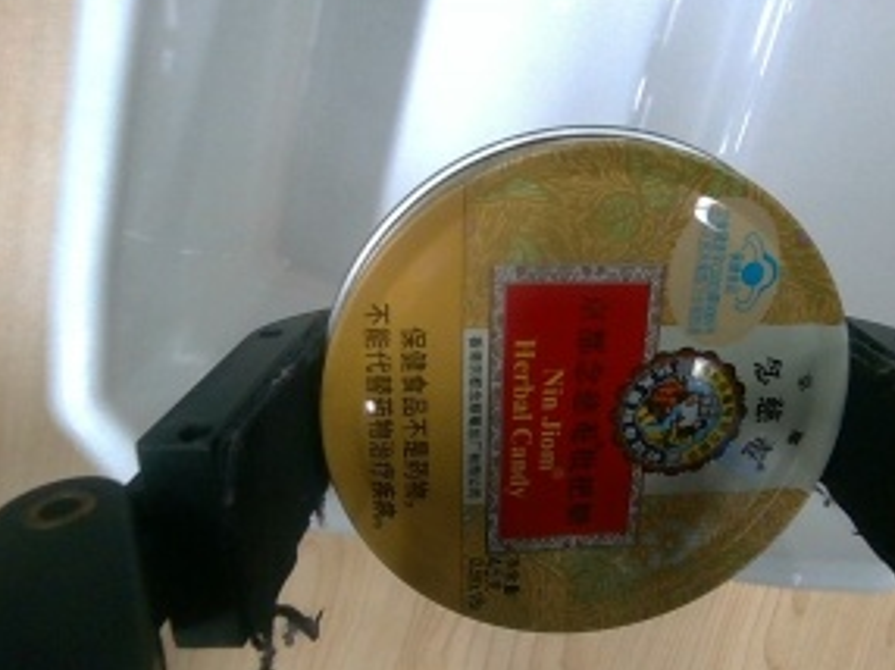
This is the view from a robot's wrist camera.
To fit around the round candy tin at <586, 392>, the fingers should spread 65 millimetres.
